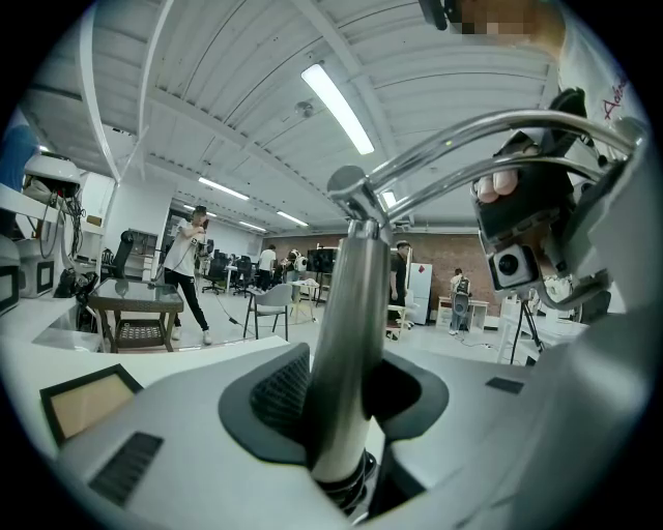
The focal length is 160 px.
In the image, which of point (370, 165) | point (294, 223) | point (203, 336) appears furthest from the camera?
point (294, 223)

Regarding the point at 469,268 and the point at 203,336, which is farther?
the point at 469,268

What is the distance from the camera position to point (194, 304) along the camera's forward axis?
1399 millimetres

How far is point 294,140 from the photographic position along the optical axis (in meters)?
1.997

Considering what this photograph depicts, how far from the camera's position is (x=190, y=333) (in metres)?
1.463

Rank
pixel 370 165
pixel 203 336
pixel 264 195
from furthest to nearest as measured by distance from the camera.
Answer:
pixel 264 195 > pixel 370 165 > pixel 203 336

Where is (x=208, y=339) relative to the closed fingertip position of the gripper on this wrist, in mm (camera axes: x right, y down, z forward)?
(-1395, 833, 1328)

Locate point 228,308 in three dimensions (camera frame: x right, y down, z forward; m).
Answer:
(-1.997, 0.927, 2.736)

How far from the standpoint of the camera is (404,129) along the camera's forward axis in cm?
152.7

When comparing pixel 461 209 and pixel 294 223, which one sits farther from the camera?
pixel 294 223

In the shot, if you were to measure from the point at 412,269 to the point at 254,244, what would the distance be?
483.4cm

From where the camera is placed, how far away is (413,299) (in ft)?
11.530

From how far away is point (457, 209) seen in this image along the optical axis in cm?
307.6

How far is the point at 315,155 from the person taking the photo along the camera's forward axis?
233.3 centimetres

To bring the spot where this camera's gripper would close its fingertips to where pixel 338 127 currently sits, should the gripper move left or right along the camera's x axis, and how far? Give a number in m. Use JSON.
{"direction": "right", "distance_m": 0.119}

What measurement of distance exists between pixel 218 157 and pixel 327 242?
3735 mm

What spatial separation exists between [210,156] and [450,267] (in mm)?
6232

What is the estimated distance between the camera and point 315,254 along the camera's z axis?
14.620 ft

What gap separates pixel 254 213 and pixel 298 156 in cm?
331.1

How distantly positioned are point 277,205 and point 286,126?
3043 mm

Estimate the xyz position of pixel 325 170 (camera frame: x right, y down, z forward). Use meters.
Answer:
(-0.057, -1.757, 2.713)

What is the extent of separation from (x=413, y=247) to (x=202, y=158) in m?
5.716

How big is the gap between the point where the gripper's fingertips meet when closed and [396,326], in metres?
2.083

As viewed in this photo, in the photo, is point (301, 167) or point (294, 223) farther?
point (294, 223)

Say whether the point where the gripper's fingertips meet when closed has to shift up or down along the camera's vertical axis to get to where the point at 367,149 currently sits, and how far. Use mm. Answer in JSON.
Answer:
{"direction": "up", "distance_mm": 1422}

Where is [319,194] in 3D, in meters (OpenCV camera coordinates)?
(-0.218, -1.630, 3.524)

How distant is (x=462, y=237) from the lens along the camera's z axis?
354.8cm
